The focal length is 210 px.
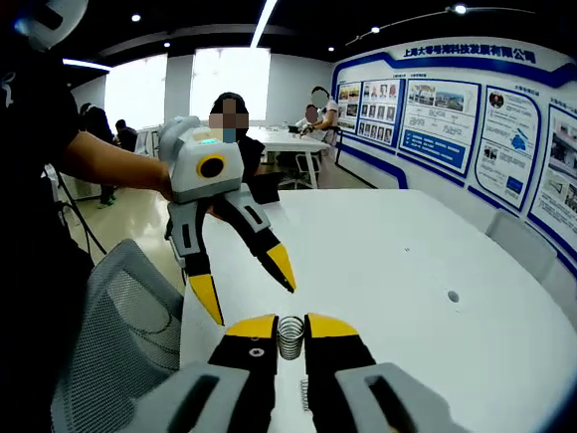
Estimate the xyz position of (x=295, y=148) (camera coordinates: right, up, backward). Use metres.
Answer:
(0.079, 0.728, -2.179)

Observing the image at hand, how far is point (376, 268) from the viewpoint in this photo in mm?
480

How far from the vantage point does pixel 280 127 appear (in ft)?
12.367

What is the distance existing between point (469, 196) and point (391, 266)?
1.982 m

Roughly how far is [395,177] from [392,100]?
46.90 inches

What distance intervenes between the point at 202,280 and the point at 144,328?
22.5cm

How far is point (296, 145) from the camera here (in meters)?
2.166

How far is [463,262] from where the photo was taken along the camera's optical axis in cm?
49.4

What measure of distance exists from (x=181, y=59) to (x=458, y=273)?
17.526 feet

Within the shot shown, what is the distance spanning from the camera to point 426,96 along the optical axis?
73.97 inches

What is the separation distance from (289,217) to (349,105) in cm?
387.5

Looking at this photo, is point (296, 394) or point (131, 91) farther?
point (131, 91)

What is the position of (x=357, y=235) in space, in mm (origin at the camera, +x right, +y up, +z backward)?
(210, -58, -613)

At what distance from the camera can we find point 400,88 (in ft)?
7.444

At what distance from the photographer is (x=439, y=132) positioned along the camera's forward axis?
1840 mm

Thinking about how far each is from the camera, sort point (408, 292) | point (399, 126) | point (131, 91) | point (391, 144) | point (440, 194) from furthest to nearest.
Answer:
point (131, 91) → point (391, 144) → point (399, 126) → point (440, 194) → point (408, 292)

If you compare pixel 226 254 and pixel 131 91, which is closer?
pixel 226 254

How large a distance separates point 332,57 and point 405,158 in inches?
128.13

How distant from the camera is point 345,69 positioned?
11.454 feet

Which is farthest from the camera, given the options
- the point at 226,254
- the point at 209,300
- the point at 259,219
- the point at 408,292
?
the point at 226,254

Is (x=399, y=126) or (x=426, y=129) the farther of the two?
(x=399, y=126)

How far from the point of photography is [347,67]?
341.9 cm

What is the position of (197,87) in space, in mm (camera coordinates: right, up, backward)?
(-1970, 2780, -3590)
